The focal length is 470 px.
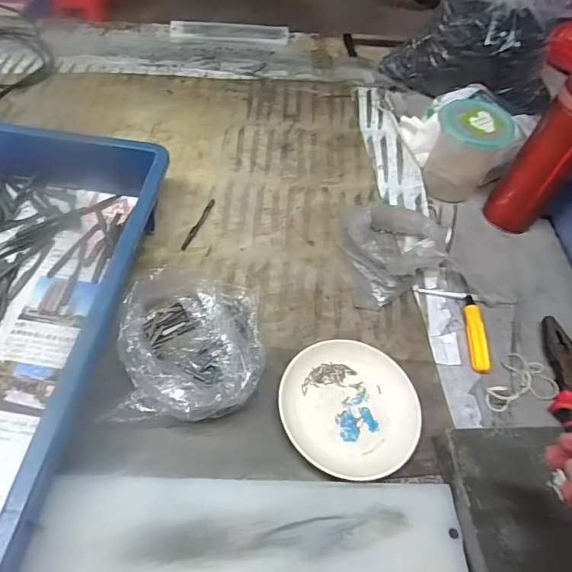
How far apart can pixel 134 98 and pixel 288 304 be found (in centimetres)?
40.4

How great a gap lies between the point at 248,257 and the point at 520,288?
0.308 m

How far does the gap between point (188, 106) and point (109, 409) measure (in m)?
0.456

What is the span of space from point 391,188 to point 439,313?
0.181m

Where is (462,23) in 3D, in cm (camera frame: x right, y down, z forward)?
(23.7, -35.6, 63.7)

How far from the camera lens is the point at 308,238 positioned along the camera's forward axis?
55.1 centimetres

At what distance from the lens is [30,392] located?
399 mm

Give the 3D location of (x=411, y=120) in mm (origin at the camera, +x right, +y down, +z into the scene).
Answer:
(168, -226, 643)

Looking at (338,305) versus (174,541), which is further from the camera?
(338,305)

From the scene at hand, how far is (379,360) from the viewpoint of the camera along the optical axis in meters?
0.457

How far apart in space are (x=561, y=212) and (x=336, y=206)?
265 millimetres

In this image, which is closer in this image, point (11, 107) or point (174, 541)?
point (174, 541)

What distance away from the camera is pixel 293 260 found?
0.530 metres

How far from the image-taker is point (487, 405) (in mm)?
467

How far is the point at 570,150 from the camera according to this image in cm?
50.3

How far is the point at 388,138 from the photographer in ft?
2.164

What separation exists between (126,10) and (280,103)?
2210 millimetres

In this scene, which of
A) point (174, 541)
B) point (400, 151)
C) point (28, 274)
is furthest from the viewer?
point (400, 151)

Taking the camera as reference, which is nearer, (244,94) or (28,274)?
(28,274)

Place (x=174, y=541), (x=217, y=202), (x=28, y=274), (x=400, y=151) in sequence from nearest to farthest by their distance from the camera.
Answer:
1. (x=174, y=541)
2. (x=28, y=274)
3. (x=217, y=202)
4. (x=400, y=151)

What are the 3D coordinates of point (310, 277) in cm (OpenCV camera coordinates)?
(2.5, -1.1, 52.2)

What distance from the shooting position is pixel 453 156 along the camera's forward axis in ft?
1.921

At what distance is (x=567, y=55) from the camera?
2.520 ft
